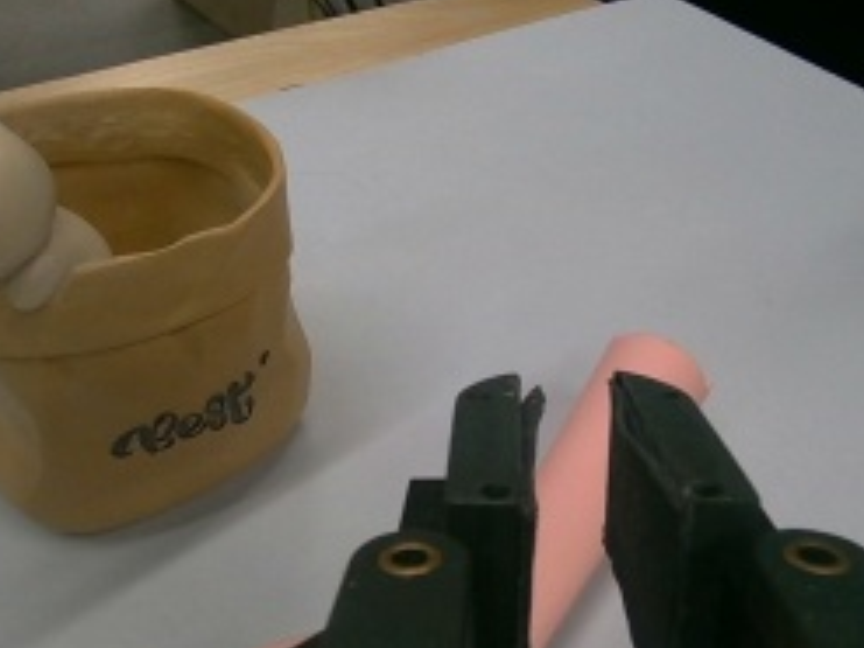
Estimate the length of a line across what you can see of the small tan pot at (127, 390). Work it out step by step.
Physical span ~ 9.9 cm
Edges: (78, 98), (135, 521)
Span in pixels = sqrt((135 - 78)**2 + (521 - 98)**2) = 427 px
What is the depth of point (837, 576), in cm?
6.7
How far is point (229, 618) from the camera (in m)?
0.174
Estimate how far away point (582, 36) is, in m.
0.429
